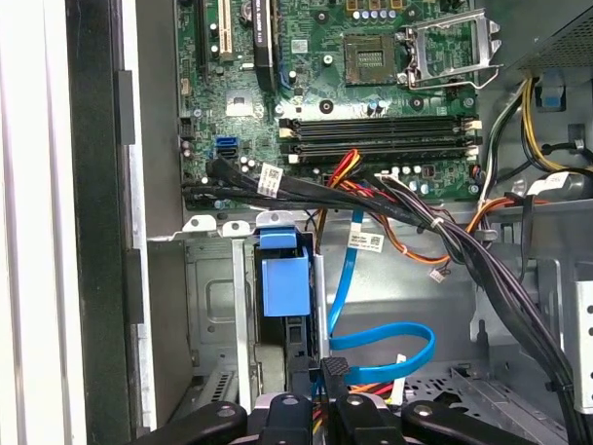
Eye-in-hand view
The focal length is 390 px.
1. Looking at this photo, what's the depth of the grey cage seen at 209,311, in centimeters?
The depth is 32.5 cm.
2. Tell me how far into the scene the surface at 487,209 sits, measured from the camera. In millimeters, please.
Its depth is about 298 mm.
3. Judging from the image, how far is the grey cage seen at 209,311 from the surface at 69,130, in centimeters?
I get 20.4 cm.
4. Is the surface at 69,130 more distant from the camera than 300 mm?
nope
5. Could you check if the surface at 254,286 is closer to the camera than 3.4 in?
nope
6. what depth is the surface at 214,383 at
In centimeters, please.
The depth is 29.9 cm.
